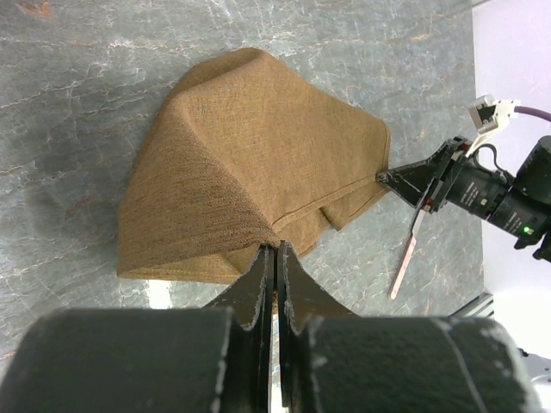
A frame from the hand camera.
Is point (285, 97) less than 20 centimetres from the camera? no
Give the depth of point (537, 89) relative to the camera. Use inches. 28.5
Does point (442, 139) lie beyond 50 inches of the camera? no
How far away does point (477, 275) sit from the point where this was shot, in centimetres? 78.3
